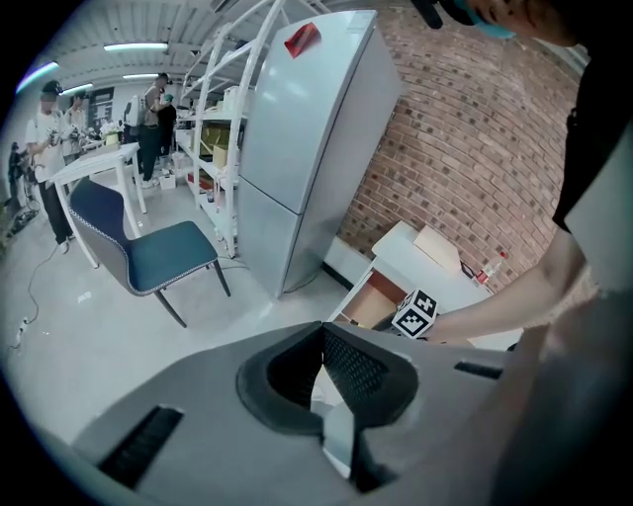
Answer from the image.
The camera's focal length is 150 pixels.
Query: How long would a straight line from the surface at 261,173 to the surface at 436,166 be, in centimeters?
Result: About 96.0 cm.
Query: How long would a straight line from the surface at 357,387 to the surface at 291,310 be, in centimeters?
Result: About 100.9 cm.
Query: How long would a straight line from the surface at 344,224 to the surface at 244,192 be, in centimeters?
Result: About 75.5 cm.
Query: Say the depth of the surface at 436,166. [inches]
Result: 25.9 in, roughly.
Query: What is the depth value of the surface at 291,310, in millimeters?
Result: 986 mm.
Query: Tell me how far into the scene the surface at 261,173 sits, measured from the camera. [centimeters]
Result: Its depth is about 64.4 cm.
